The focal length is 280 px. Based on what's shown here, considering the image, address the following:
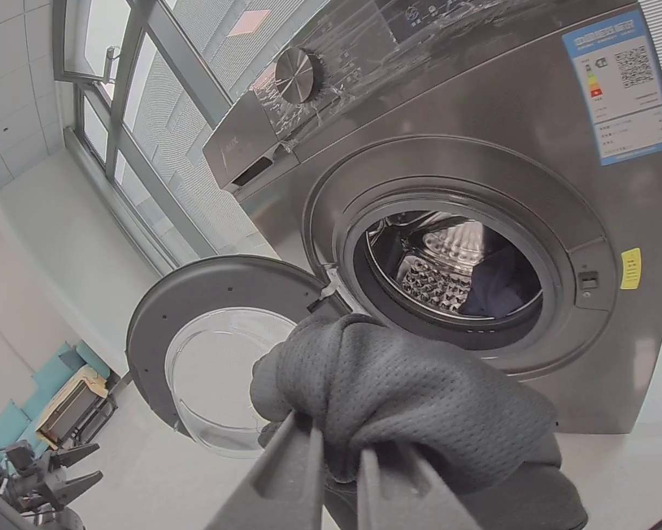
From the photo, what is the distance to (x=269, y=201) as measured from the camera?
447 millimetres

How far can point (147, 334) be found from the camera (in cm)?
43.9

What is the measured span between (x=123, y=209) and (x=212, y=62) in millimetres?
2715

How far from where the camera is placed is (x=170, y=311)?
0.44 meters

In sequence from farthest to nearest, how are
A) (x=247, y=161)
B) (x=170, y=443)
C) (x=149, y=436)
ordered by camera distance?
(x=149, y=436), (x=170, y=443), (x=247, y=161)

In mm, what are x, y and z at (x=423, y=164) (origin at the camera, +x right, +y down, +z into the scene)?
(96, -103, 273)

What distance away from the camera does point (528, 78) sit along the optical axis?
159 mm

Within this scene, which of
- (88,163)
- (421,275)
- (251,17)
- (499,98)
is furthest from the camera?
(88,163)

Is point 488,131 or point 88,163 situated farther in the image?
point 88,163

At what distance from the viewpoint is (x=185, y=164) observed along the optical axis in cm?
200.0

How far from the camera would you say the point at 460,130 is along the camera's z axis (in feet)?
0.72

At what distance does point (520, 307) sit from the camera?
41.2 cm

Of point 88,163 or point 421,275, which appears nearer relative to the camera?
point 421,275

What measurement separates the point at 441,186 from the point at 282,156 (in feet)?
0.68

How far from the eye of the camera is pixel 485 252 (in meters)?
0.62

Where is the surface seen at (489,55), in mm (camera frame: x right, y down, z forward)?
(121, -157, 162)

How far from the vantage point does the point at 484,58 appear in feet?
0.55

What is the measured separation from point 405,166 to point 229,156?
0.28 m

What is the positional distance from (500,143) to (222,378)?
0.53 metres

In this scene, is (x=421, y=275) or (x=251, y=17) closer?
(x=421, y=275)

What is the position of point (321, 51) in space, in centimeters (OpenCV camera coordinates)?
(-1.0, -20.6, 23.0)

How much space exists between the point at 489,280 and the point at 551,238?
0.851 feet
